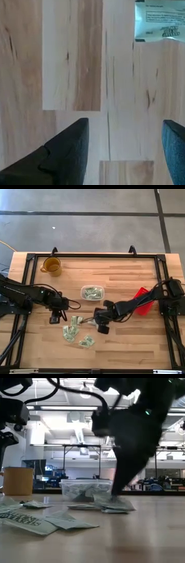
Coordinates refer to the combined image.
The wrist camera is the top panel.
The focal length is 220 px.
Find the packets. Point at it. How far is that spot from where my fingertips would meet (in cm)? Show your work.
Where the fingertips would meet: at (129, 131), depth ≈ 11.0 cm
Packets: at (175, 22), depth ≈ 16.4 cm
Forward = object depth - fingertip depth = 16.4 - 11.0 = 5.4 cm
Right of the fingertips ≈ 4.0 cm
Down from the fingertips ≈ -7.2 cm
Total distance = √(forward² + right² + down²) = √(5.4² + 4.0² + (-7.2)²) = 9.8 cm
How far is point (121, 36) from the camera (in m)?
0.165
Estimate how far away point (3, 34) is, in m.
0.161
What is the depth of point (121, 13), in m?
0.163
